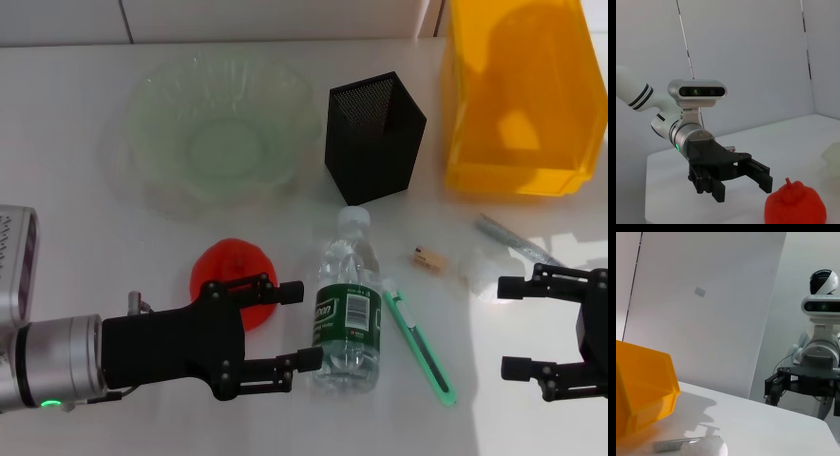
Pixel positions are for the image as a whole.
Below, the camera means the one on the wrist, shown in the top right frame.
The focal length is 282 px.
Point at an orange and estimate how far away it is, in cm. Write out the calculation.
Pixel: (794, 208)
Edges: (766, 200), (821, 200)
Apparent span = 821 − 766 = 55 px
True span ≈ 7.9 cm
Distance = focal length × true span ÷ apparent span = 282 × 7.9 ÷ 55 = 40.5 cm
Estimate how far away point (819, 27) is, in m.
0.876
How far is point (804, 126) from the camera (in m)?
0.886
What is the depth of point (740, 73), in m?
0.929
